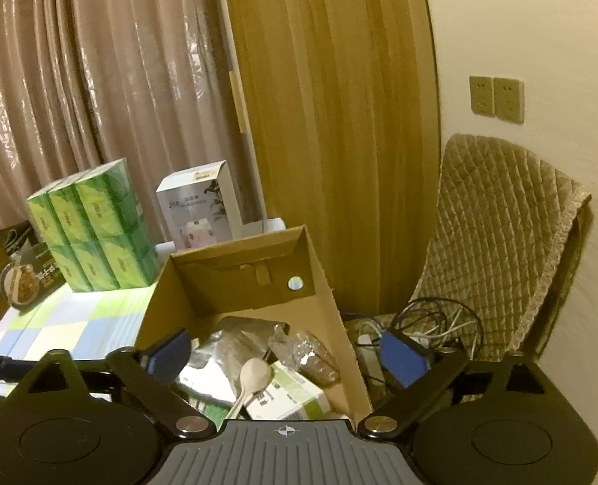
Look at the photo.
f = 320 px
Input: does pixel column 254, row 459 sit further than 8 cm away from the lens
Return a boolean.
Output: False
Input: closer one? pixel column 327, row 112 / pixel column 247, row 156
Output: Pixel column 327, row 112
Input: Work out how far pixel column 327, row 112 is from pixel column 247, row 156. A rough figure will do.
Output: 88 cm
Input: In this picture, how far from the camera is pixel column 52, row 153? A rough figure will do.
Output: 127 cm
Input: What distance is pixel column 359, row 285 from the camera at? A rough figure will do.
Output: 97 cm
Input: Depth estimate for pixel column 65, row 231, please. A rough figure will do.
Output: 55 cm
